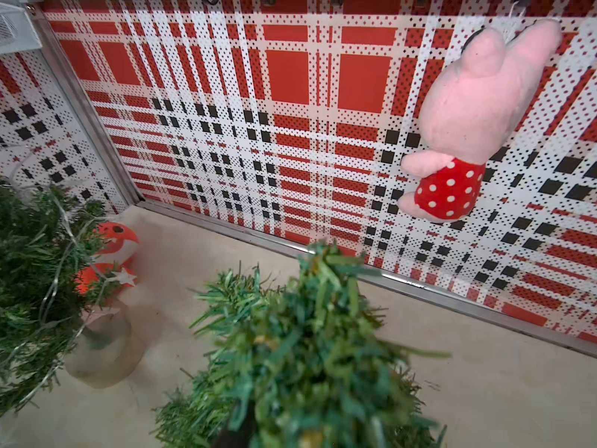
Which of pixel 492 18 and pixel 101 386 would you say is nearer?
pixel 492 18

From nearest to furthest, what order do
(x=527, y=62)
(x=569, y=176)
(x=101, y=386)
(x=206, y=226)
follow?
(x=527, y=62), (x=569, y=176), (x=101, y=386), (x=206, y=226)

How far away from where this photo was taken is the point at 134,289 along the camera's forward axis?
0.524 m

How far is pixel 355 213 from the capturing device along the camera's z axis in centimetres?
52.6

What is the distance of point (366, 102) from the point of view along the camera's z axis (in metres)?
0.374

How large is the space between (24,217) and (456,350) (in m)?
0.615

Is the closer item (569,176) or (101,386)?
(569,176)

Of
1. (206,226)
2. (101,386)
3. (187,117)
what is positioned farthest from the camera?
(206,226)

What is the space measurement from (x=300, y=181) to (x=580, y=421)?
546 mm

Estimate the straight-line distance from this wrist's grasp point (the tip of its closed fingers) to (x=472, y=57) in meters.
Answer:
0.279

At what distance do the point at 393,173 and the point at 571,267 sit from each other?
314 millimetres

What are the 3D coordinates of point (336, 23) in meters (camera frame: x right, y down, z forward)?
(0.049, -0.243, 0.322)

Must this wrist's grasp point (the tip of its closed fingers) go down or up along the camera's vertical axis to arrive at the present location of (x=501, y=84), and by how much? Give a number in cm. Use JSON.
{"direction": "up", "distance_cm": 16.8}

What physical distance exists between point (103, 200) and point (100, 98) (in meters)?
0.264

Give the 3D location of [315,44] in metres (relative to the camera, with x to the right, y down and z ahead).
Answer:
(0.024, -0.234, 0.347)

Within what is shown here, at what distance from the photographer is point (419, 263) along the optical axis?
1.785 ft

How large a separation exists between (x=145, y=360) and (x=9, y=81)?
0.569 meters

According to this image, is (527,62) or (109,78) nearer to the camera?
(527,62)

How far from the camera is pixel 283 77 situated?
394 millimetres

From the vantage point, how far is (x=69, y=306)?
27.8cm

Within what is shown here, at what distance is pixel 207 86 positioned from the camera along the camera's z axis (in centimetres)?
45.2

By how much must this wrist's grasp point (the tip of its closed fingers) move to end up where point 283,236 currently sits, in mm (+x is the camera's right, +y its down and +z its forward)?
(-40, -20, 563)

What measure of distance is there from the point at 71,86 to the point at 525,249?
96.0cm

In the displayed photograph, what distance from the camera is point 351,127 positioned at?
0.408 metres

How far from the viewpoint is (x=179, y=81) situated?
468 millimetres

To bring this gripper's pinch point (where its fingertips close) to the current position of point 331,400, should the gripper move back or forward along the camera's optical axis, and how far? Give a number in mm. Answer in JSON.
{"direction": "back", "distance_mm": 29}

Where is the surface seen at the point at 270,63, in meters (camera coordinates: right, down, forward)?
(-0.044, -0.233, 0.386)
